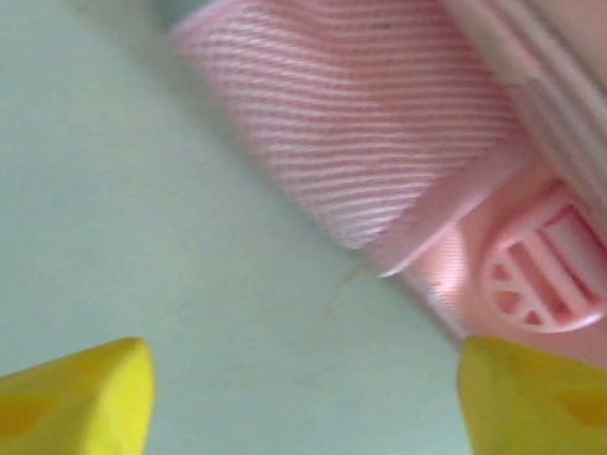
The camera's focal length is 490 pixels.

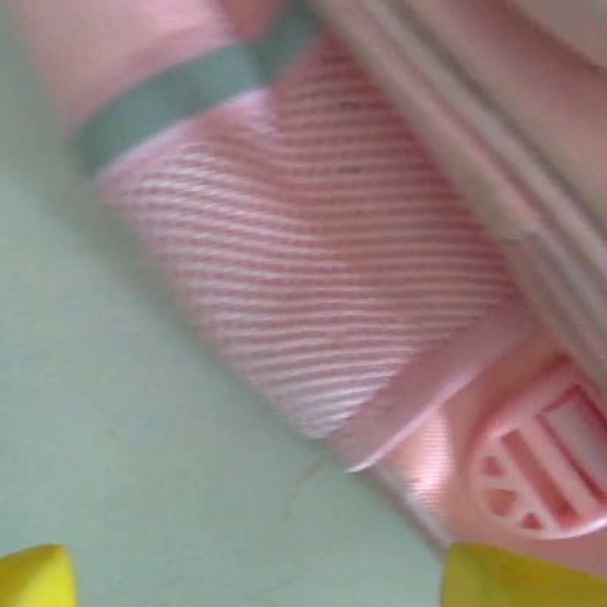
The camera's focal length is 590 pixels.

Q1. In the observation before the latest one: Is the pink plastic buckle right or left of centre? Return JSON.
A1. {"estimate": "right"}

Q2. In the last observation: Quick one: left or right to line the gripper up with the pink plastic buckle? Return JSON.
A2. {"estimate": "right"}

